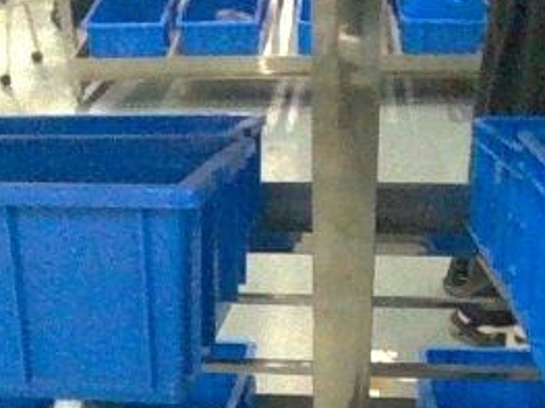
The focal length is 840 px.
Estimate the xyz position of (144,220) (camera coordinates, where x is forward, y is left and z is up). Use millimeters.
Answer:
(601, 91, -13)

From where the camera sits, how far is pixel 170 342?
24.58 inches

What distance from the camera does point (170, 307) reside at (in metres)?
0.618

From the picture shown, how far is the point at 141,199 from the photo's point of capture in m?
0.591

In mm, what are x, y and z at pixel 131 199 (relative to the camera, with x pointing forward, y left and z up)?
(591, 98, 2)

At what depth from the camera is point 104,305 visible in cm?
62.0

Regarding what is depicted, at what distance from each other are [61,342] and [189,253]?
120 mm

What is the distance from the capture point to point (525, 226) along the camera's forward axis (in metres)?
0.778

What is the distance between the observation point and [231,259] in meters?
0.881

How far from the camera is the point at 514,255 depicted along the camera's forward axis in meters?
0.841

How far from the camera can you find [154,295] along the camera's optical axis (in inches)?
24.27

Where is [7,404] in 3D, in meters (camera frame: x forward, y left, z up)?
(0.901, 0.290, -0.219)

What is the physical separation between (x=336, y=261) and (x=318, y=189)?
47 mm

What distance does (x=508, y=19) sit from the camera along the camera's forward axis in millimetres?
1676
